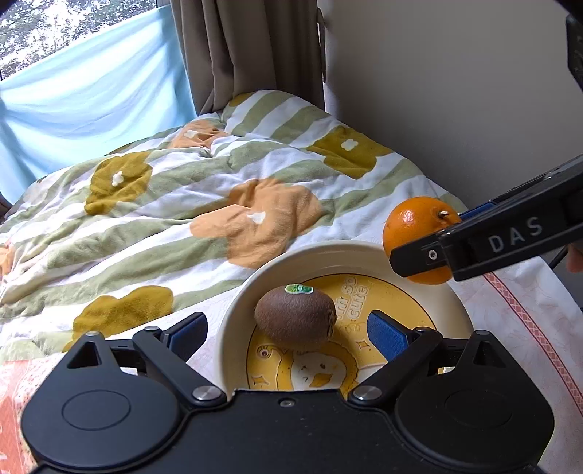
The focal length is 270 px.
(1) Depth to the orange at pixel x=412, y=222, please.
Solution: 149 millimeters
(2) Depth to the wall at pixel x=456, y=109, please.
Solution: 602 millimeters
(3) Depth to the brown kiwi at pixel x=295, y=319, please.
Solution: 180 millimeters
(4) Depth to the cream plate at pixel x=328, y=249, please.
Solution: 235 millimeters
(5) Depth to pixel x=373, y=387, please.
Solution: 63 millimeters
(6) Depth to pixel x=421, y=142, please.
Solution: 790 millimeters
